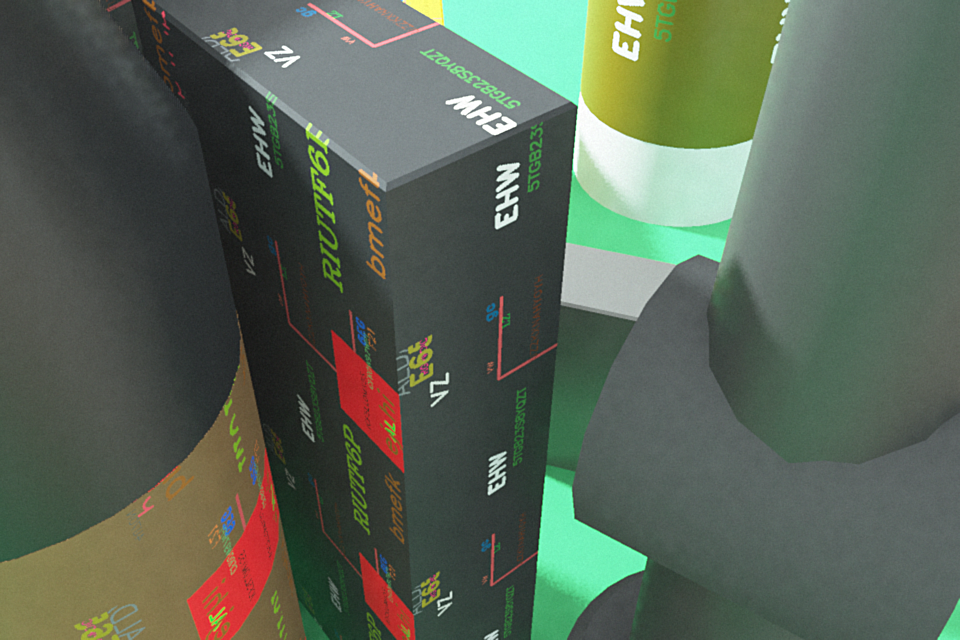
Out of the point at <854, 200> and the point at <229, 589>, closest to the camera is the point at <854, 200>.
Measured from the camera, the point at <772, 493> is 15.7 centimeters away.
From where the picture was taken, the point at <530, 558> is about 23.6 centimeters away.
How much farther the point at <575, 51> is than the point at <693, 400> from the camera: 38.8 centimeters.
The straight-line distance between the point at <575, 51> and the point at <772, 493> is 43.2 centimeters.
